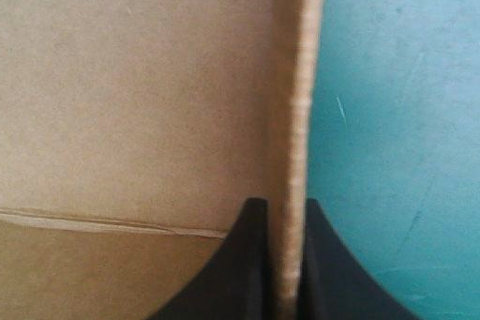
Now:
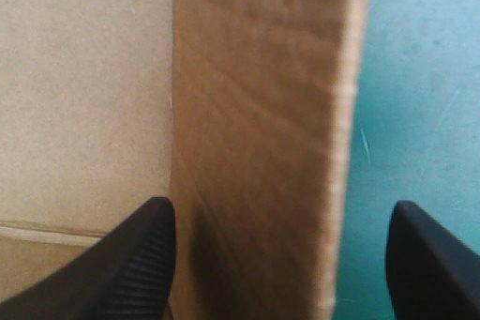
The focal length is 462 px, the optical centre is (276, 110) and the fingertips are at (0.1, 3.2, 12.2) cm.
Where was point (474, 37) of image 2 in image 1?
[433, 1]
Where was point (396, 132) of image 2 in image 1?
[368, 97]
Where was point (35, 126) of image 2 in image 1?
[39, 120]
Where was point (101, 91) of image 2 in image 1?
[101, 86]
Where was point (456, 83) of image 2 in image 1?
[419, 47]
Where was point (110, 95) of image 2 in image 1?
[109, 90]
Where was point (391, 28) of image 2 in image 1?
[356, 0]
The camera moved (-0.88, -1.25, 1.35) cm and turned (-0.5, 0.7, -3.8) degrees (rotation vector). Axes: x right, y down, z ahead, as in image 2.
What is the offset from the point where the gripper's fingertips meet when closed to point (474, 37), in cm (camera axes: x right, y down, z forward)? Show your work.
Same point in image 1: (433, 1)
Lens distortion: small
Corrected for the turn = (433, 1) rotated by (0.5, -0.7, 3.8) degrees = (434, 8)
Parallax in x = 434 - 474 = -40 px
Pixels from centre = 434 - 276 = 158 px
Depth = (focal length * move right - pixels from centre * move ahead) / parallax = (462 * (-0.88) - 158 * 1.35) / (-40) = (-406.56 - 213.3) / (-40) = -619.86 / (-40) = 15.5 cm
Right of the camera = (x - centre x) * depth / focal length = (474 - 276) * 15.5 / 462 = 6.6 cm
Down from the camera = (y - centre y) * depth / focal length = (37 - 110) * 15.5 / 462 = -2.4 cm
From the fingertips = (right, down, depth) - fingertips = (6.6, -2.4, 15.5) - (0.1, 3.2, 12.2) = (6.5, -5.6, 3.3) cm
Is that point where the fingertips would close? no
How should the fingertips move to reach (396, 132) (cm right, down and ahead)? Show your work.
Same point in image 1: (368, 97)
Lens distortion: small
Corrected for the turn = (368, 97) rotated by (0.5, -0.7, 3.8) degrees = (363, 99)
Parallax in x = 363 - 396 = -33 px
Pixels from centre = 363 - 276 = 87 px
Depth = (focal length * move right - pixels from centre * move ahead) / parallax = (462 * (-0.88) - 87 * 1.35) / (-33) = (-406.56 - 117.45) / (-33) = -524.01 / (-33) = 15.9 cm
Right of the camera = (x - centre x) * depth / focal length = (396 - 276) * 15.9 / 462 = 4.1 cm
Down from the camera = (y - centre y) * depth / focal length = (132 - 110) * 15.9 / 462 = 0.8 cm
From the fingertips = (right, down, depth) - fingertips = (4.1, 0.8, 15.9) - (0.1, 3.2, 12.2) = (4.0, -2.4, 3.7) cm
Is that point where the fingertips would close? no
